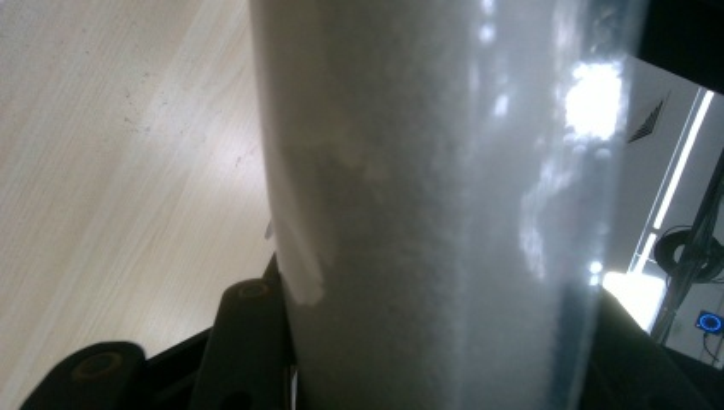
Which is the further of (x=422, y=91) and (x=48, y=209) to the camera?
(x=48, y=209)

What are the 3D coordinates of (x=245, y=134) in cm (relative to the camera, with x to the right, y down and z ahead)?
(-10.4, -6.4, 33.3)

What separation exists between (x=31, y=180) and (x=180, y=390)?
0.148 metres

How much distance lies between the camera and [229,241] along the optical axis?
40.1cm

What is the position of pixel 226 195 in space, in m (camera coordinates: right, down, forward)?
(-0.126, -0.009, 0.345)

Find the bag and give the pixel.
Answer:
(443,205)

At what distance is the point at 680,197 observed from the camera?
257.5cm

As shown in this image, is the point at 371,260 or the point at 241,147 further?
the point at 241,147

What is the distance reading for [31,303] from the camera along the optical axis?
18.1 cm

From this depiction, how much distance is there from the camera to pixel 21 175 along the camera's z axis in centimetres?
15.0

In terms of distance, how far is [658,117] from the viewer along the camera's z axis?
2823 millimetres

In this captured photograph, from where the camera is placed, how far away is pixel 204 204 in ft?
1.020

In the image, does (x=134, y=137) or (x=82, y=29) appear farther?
(x=134, y=137)

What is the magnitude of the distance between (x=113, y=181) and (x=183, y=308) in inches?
7.65

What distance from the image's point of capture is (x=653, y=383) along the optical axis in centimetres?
5.7

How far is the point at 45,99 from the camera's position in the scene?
0.482 ft

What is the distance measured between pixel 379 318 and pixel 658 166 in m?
3.460

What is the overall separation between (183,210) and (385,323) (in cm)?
26.3
